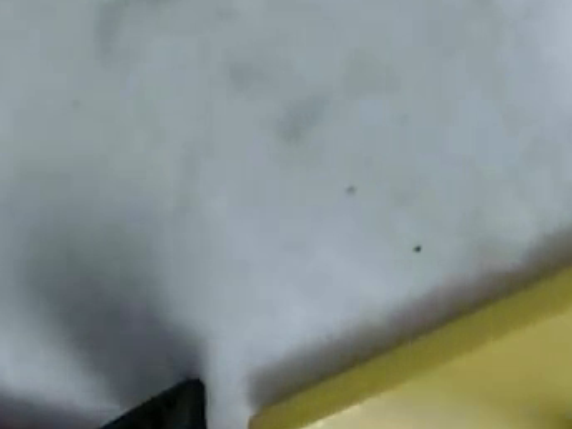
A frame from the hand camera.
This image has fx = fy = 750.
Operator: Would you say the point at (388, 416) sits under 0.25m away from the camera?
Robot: yep
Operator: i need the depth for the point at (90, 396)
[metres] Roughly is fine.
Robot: 0.12
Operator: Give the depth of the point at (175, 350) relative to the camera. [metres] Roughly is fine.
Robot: 0.12
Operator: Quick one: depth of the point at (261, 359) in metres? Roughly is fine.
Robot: 0.12
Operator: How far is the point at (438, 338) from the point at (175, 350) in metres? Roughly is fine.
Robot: 0.04
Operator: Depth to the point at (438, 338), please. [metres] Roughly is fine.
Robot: 0.12
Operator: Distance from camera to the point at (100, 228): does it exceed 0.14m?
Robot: nope
